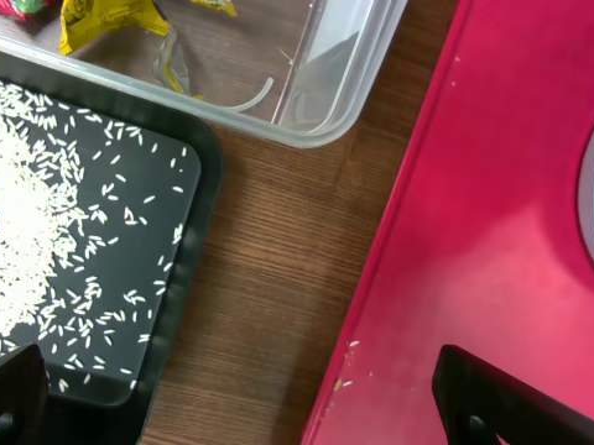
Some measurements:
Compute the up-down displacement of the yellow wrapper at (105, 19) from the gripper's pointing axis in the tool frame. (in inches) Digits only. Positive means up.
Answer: 3.0
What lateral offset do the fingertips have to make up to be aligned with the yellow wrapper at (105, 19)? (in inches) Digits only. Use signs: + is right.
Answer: -2.5
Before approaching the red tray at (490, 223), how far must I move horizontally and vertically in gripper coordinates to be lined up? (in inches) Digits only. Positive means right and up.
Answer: (6.3, -1.6)
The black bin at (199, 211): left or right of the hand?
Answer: left
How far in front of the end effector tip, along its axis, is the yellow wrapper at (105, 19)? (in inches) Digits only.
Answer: 5.4
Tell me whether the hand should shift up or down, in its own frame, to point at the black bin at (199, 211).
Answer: down
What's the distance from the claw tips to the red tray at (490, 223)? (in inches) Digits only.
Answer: 9.0
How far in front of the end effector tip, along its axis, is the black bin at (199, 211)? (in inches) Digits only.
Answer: 5.4
